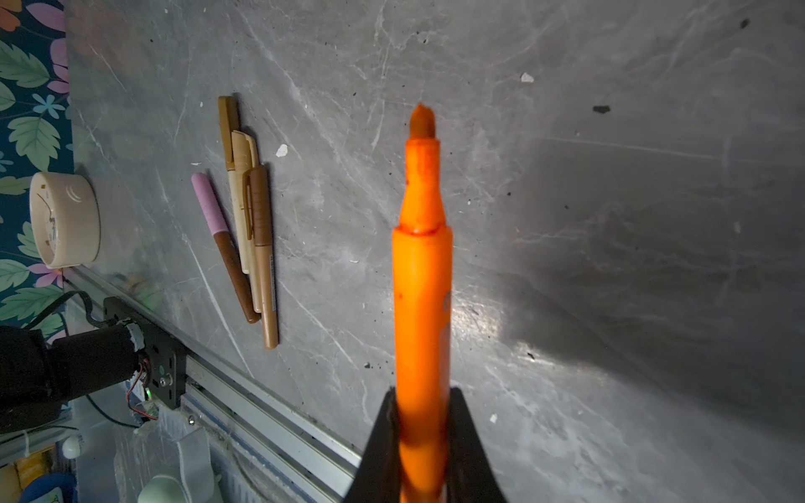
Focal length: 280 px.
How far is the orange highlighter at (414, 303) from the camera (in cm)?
6.0
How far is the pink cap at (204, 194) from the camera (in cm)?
25.3
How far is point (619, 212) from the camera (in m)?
0.121
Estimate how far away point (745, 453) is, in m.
0.108
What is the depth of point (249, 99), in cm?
22.8
